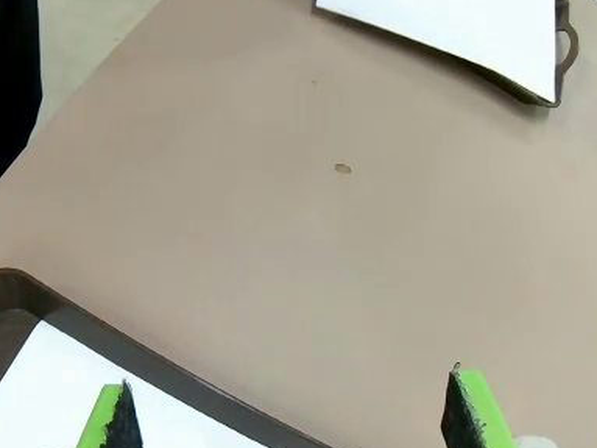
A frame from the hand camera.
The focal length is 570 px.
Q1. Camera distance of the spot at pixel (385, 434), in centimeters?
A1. Around 42 centimeters.

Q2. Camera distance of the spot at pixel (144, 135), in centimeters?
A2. Around 46 centimeters.

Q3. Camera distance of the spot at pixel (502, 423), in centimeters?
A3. Around 11 centimeters.

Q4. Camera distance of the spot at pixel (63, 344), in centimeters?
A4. Around 37 centimeters.

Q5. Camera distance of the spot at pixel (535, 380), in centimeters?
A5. Around 48 centimeters.

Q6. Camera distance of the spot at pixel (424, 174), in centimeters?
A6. Around 53 centimeters.

